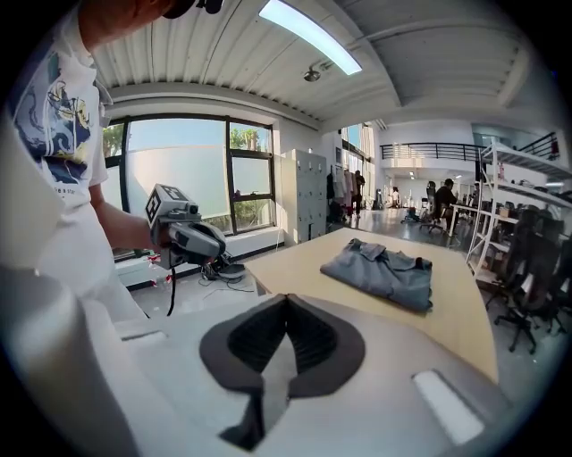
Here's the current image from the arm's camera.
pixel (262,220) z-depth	288.1 cm.
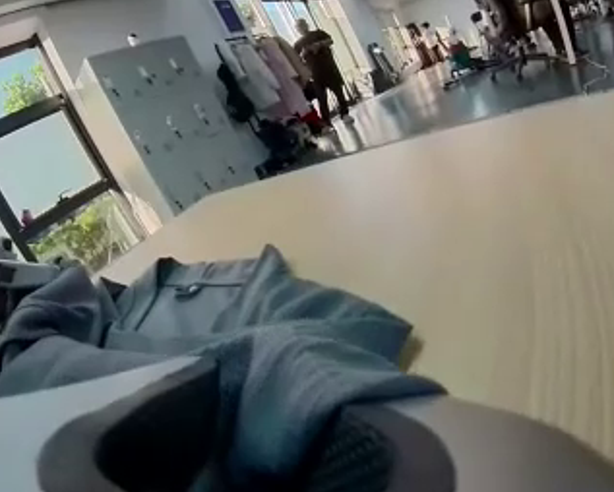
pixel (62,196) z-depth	180.8 cm.
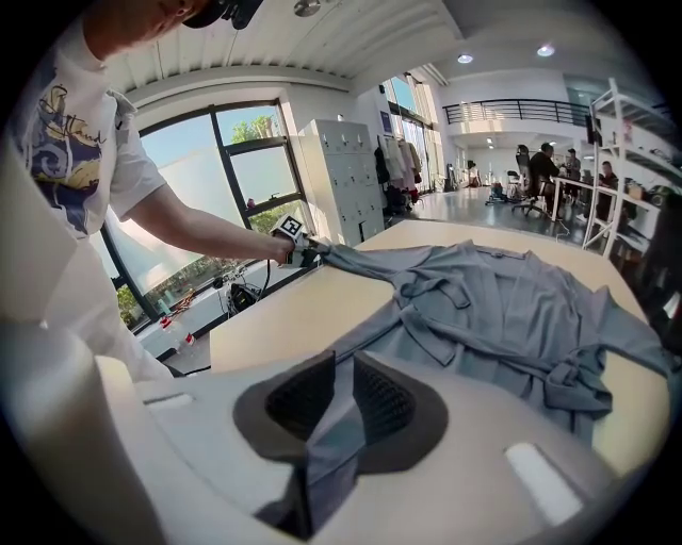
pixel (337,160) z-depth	169.1 cm.
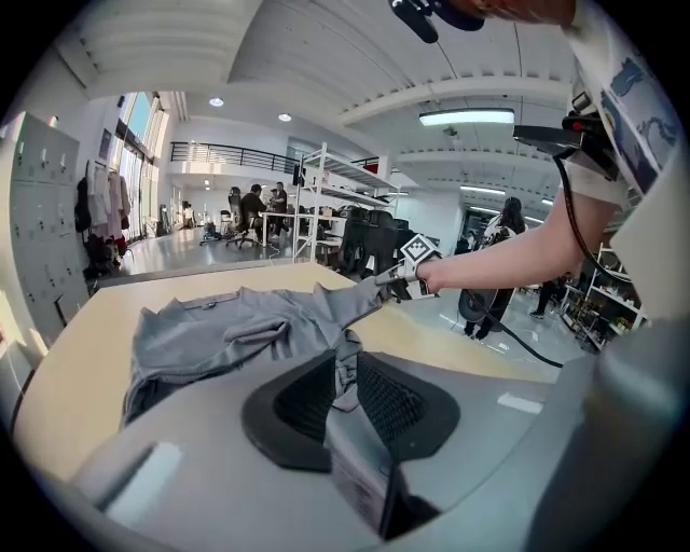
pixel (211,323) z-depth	28.8 cm.
